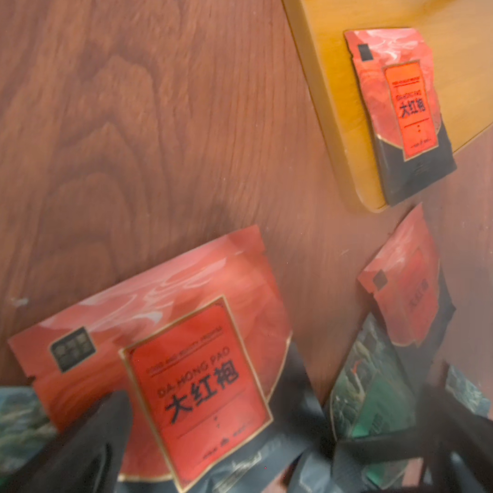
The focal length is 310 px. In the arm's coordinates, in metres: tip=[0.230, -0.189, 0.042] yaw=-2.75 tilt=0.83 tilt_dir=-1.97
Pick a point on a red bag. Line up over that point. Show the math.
Red bag: pixel (194, 371)
Where the gripper would land: (229, 370)
Offset right in the image ~ -0.014 m
Offset up in the image ~ 0.003 m
Image right, in the arm's axes = (cos(yaw), sin(yaw)) = (cos(-2.75), sin(-2.75)) = (-0.924, -0.382)
Image up, in the arm's axes = (-sin(yaw), cos(yaw)) = (0.382, -0.924)
Move = offset right * image right + offset up * image up = -0.014 * (-0.924, -0.382) + 0.003 * (0.382, -0.924) = (0.014, 0.003) m
Goal = tip + move = (0.230, -0.189) + (0.014, 0.003) = (0.244, -0.186) m
Length of the move = sqrt(0.014**2 + 0.003**2) = 0.014 m
Lined up before moving (within 0.02 m)? 0.014 < 0.02, so yes
